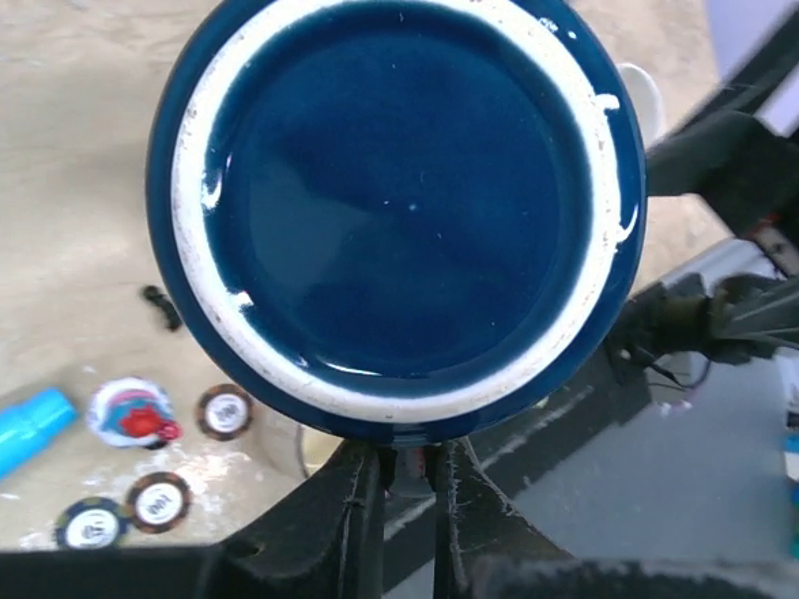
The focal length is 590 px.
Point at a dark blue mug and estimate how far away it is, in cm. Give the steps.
Position in the image: (396, 196)
Edges: (150, 223), (643, 223)
Apparent size = 643 - 150 = 493 px
Real size ≈ 7.9 cm
Depth = focal length × real size / apparent size = 590 × 7.9 / 493 = 9.5 cm
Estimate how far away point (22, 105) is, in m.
0.339
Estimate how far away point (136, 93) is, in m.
0.374
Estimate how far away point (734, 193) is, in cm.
30.7
